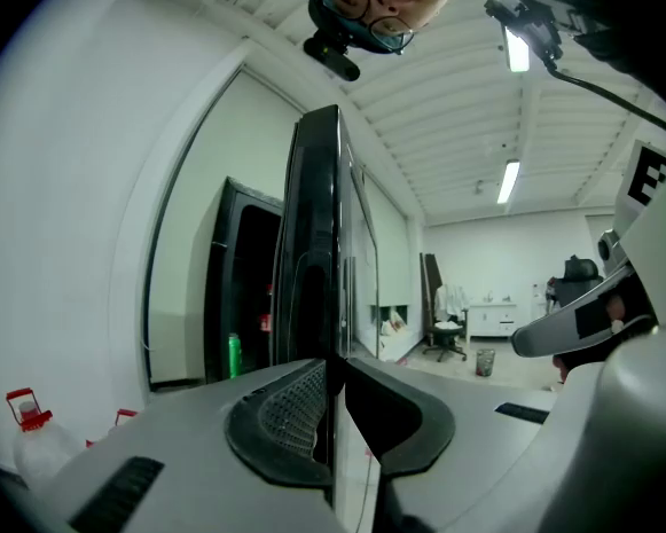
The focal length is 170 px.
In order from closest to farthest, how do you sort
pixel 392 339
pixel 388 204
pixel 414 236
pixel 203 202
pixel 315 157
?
pixel 315 157, pixel 203 202, pixel 392 339, pixel 388 204, pixel 414 236

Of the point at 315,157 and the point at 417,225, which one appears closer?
the point at 315,157

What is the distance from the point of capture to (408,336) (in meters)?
2.367

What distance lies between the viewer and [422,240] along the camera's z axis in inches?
147.11

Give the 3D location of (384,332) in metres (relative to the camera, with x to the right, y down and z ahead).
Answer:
(0.707, 0.906, 2.217)

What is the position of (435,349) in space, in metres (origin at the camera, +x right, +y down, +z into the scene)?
(1.704, 1.362, 2.467)

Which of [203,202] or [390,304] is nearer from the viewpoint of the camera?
[203,202]

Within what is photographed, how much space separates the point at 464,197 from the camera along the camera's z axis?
10.197 feet

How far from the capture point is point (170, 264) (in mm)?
600

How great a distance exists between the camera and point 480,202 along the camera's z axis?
315.0 cm

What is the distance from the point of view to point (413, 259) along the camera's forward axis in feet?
10.888

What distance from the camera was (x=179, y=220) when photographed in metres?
0.648

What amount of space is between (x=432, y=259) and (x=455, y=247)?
36.93 inches

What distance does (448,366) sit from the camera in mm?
1843

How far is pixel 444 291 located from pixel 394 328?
1.136 meters

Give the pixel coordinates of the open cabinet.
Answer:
[243, 290]

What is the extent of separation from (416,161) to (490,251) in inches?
102.07

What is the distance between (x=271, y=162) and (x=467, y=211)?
4.344 meters
